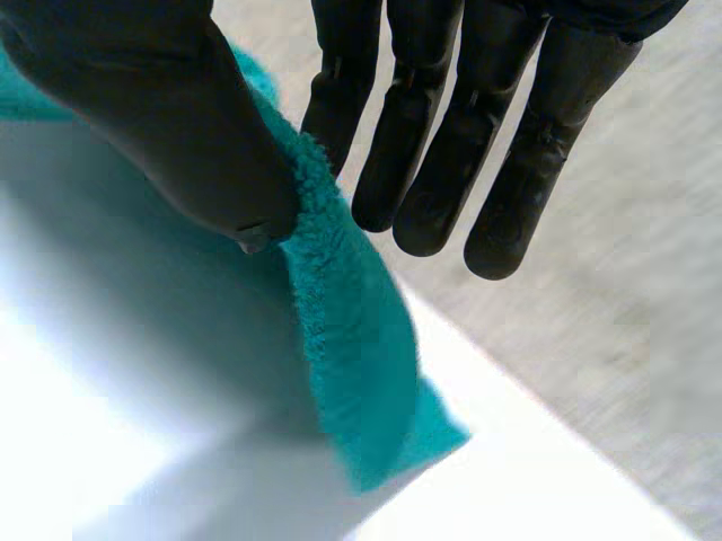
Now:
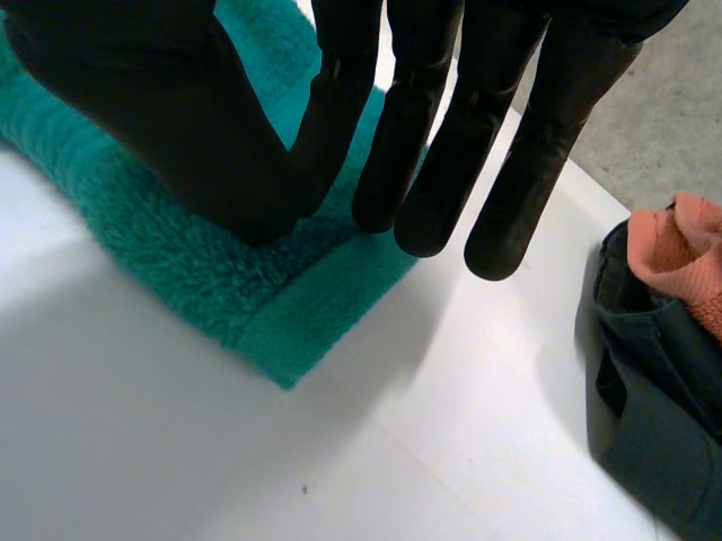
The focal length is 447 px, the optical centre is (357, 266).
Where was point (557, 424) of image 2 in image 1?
out of view
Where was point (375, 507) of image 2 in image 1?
out of view
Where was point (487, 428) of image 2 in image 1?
out of view
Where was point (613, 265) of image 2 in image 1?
out of view
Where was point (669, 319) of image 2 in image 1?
out of view
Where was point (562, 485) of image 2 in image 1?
out of view
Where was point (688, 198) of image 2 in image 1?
out of view
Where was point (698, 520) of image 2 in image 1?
out of view
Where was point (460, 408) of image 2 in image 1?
out of view
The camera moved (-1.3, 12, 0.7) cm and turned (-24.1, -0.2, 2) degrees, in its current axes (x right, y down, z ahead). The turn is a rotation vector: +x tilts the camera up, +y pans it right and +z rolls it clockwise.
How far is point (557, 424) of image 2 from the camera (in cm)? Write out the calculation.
Same point in image 1: out of view, so can't triangulate
Estimated depth ≈ 17.8 cm
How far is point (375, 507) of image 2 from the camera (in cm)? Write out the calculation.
Same point in image 1: out of view, so can't triangulate
Estimated depth ≈ 11.4 cm
